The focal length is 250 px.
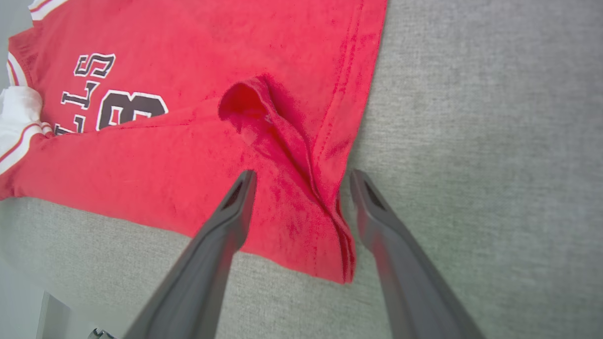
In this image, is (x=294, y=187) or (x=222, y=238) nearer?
(x=222, y=238)

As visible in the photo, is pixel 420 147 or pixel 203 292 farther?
pixel 420 147

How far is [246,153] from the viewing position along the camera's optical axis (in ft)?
0.48

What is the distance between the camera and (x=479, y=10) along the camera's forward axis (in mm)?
112

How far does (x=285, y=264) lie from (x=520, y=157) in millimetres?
120

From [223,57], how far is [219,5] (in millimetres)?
42

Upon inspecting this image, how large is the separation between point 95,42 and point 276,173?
9.20 inches

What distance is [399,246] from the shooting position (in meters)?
0.07

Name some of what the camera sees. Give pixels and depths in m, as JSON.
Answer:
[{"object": "puckered hem", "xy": [325, 185], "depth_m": 0.123}]

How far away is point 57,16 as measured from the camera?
248 millimetres

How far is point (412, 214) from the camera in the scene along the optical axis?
11.3 cm

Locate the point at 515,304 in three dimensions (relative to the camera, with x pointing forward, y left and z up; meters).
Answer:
(0.096, -0.087, -0.055)

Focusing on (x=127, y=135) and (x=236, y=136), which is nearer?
(x=236, y=136)

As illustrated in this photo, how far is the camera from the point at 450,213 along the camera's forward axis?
10.7cm

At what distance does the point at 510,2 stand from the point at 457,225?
108 millimetres

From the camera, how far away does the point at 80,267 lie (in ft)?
0.68

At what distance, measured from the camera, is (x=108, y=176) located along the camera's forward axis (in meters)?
0.18

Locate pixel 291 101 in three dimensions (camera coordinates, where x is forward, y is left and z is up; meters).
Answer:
(0.138, 0.006, 0.039)
